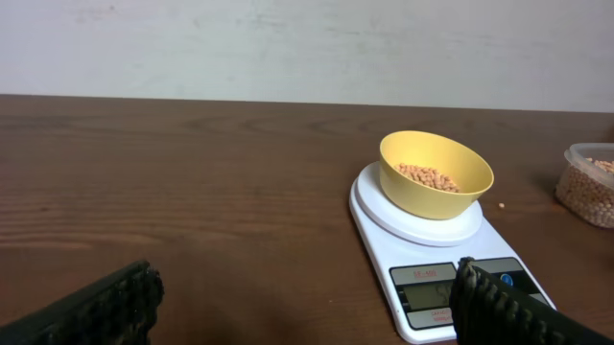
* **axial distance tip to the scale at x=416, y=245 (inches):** 6.8
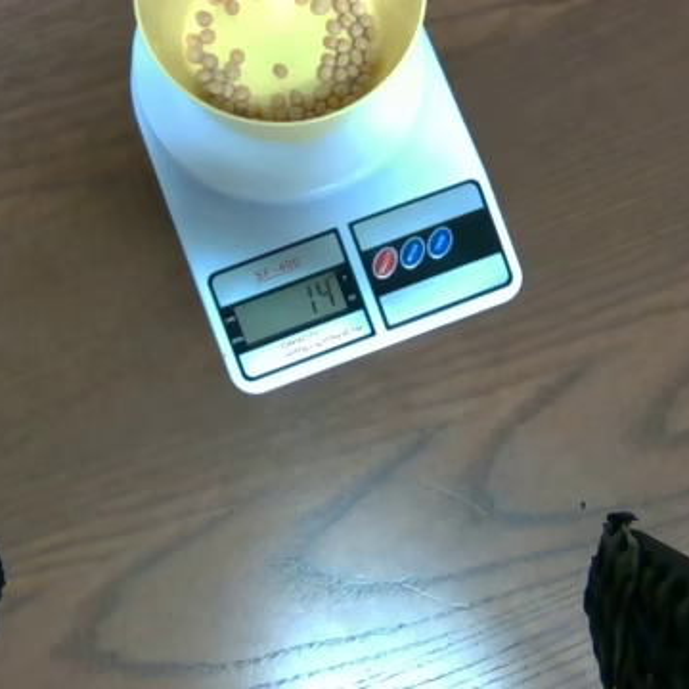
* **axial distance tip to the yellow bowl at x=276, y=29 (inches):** 10.1
